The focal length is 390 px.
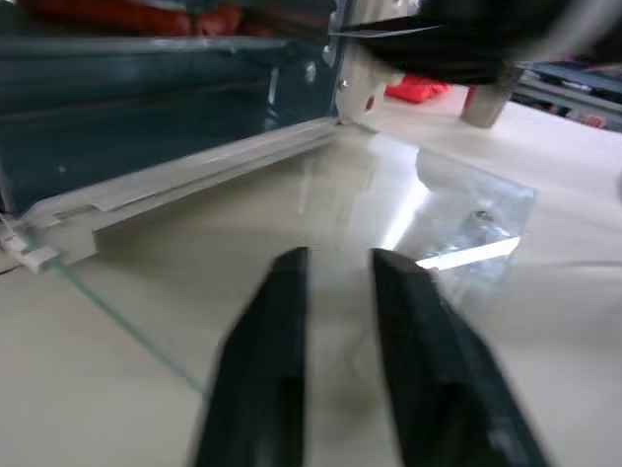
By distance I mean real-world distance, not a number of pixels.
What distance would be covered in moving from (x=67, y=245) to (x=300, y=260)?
0.381ft

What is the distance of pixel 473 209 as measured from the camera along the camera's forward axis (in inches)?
10.88

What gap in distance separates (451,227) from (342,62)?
0.148 meters

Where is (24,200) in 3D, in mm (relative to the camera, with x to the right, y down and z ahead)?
(-109, -12, 146)

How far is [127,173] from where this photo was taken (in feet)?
0.592

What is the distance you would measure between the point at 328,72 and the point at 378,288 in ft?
0.799

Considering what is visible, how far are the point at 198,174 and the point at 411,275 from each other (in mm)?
138

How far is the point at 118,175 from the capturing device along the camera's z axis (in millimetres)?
179

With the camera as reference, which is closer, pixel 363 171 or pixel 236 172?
pixel 236 172

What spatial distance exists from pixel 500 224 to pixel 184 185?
0.680ft

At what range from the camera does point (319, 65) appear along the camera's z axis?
0.288 meters

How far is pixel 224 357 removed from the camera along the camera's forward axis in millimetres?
67

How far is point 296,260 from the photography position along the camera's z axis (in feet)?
0.281

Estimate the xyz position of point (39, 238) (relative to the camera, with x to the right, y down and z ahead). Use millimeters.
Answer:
(-103, 2, 146)

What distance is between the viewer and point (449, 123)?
1.581ft

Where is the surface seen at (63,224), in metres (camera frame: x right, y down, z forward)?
(-0.096, -0.003, 0.149)

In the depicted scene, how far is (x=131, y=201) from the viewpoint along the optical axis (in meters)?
0.160

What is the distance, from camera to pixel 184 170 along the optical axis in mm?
184

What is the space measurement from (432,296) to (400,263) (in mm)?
15
